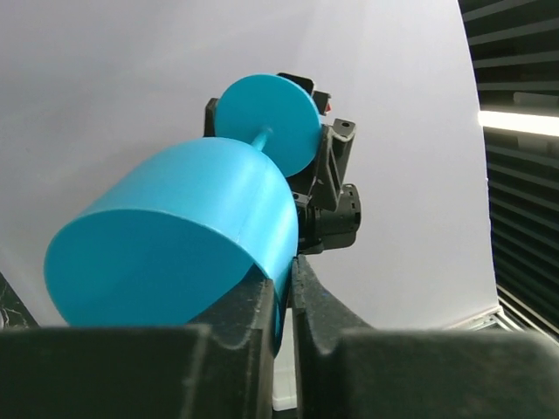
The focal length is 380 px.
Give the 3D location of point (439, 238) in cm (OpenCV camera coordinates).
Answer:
(34.8, 6.3, 80.8)

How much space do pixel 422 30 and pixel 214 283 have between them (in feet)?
2.34

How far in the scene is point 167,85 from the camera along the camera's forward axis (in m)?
0.68

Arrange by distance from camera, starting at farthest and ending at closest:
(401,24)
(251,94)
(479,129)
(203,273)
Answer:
(479,129)
(401,24)
(251,94)
(203,273)

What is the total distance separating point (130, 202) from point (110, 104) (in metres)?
0.65

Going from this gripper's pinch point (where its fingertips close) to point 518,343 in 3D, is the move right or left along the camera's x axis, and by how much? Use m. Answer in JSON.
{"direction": "right", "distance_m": 0.020}

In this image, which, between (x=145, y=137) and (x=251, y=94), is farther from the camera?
(x=145, y=137)

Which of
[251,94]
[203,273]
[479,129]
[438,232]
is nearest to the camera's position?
[203,273]

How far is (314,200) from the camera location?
30.7cm

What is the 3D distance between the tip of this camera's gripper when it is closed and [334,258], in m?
0.66

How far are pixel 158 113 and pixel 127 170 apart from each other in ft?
0.40

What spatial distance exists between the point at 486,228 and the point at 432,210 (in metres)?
0.14

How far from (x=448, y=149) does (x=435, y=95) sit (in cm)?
11.1

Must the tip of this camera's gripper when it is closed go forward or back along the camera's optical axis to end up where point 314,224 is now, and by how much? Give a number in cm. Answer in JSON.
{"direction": "forward", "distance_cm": 26.3}

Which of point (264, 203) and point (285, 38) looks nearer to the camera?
point (264, 203)

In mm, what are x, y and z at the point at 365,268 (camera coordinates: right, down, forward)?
(185, 127, 807)

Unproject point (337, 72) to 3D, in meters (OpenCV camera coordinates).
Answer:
(0.106, -0.251, 0.687)

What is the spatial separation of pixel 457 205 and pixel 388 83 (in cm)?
29.7

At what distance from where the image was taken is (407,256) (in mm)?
811

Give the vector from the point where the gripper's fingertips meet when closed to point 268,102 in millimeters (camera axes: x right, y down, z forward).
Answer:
(-8, -89, 100)

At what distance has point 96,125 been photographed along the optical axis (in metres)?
0.69

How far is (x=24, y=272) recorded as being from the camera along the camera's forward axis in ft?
2.44

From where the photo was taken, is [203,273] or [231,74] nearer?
[203,273]

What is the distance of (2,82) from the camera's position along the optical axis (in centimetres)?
65.0

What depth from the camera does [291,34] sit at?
2.186ft

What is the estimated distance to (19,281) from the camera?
73.6cm

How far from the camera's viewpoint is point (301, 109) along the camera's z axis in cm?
24.9
